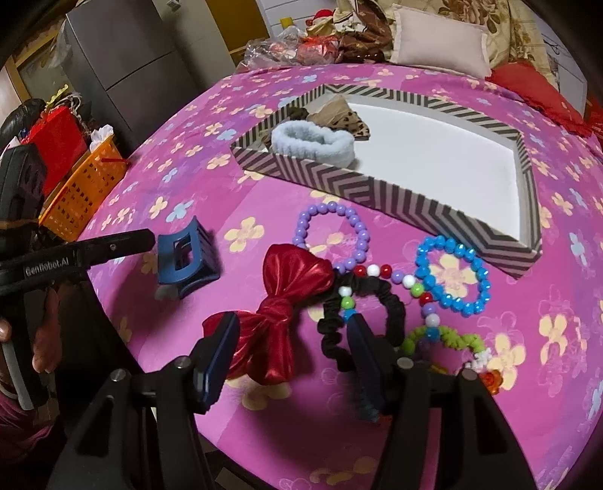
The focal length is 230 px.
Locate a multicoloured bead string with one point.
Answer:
(410, 286)

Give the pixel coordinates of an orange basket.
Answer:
[85, 185]

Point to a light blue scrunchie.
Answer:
[312, 145]

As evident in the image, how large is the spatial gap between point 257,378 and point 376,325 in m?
0.082

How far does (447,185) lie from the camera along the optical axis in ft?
0.588

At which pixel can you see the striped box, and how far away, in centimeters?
[377, 188], 16.1 centimeters

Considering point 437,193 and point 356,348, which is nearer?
point 356,348

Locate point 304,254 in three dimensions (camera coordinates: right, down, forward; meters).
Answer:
(0.009, -0.003, 0.156)

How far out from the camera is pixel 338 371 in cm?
13.0

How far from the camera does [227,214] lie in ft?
0.782

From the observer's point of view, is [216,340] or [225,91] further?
[225,91]

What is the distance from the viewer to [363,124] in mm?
242

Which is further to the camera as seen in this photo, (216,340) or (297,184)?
(297,184)

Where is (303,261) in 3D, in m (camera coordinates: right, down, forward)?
(0.008, 0.002, 0.151)

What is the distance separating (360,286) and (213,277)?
0.122m

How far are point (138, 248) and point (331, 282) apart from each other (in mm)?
147

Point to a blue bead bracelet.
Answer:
(452, 279)

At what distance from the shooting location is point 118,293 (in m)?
0.227

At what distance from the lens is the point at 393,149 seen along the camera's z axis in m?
0.225

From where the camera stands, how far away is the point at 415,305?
0.137 m

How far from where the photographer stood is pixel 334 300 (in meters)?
0.148

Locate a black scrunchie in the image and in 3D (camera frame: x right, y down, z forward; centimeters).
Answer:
(395,313), at (6.3, 3.4, 12.7)

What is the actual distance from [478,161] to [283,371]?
290 mm
